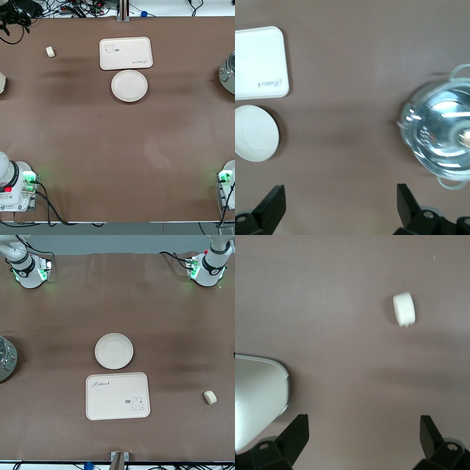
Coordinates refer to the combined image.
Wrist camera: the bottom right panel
What depth does the camera see the toaster seen at (248, 396) at, in centimeters? -> 29.8 centimeters
Which way is the toaster seen at (248, 396), left or right of the gripper jaws? -> Left
